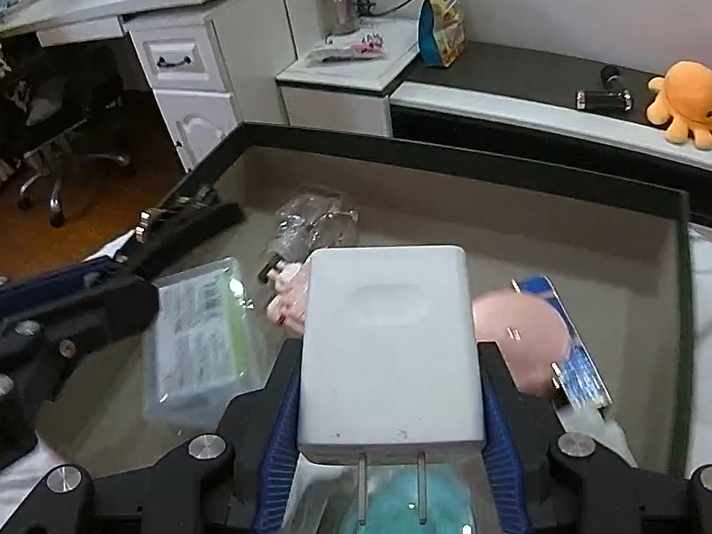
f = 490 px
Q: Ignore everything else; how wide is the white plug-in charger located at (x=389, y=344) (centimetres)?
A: about 3.8 centimetres
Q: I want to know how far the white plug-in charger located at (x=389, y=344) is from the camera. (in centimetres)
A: about 10.6 centimetres
